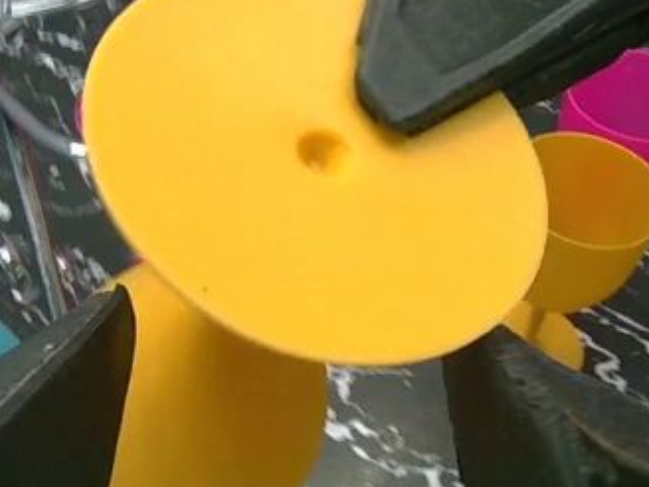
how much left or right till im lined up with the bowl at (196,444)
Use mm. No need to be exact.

19 millimetres to the left.

